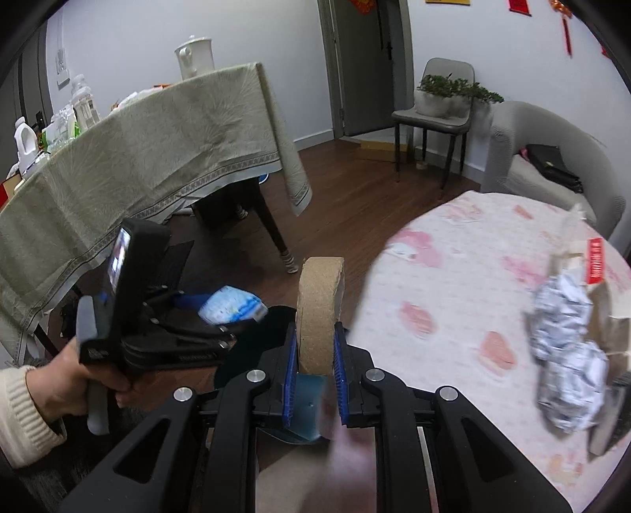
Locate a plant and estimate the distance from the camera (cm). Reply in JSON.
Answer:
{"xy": [438, 103], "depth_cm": 95.6}

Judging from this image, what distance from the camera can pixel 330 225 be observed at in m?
1.10

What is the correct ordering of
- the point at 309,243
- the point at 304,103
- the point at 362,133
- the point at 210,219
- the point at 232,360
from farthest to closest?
the point at 362,133 → the point at 304,103 → the point at 210,219 → the point at 309,243 → the point at 232,360

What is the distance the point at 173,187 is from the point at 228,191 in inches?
29.33

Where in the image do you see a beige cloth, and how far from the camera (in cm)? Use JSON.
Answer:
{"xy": [150, 150], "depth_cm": 36.9}

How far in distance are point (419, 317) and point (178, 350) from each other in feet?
0.56

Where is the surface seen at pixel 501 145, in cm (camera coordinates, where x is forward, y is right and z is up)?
(62.6, 70.6, 46.0)

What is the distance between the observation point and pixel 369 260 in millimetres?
916

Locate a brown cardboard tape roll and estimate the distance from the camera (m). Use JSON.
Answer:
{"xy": [320, 312], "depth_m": 0.109}

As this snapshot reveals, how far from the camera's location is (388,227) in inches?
41.34

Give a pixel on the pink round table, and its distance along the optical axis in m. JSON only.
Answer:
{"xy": [454, 284], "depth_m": 0.161}

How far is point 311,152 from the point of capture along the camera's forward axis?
1.90 meters

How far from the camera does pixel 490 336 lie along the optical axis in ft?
0.41

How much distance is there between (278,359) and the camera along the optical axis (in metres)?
0.09

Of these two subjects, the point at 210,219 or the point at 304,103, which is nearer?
the point at 210,219

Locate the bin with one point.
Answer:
[304, 395]

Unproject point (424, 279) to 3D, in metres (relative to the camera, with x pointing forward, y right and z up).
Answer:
(0.168, 0.082, -0.010)

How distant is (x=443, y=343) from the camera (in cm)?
13.1

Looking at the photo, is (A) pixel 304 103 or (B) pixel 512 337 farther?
(A) pixel 304 103

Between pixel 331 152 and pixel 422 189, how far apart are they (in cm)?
90.3

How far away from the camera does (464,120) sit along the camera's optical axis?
96.7 cm

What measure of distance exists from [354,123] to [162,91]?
2.26 metres
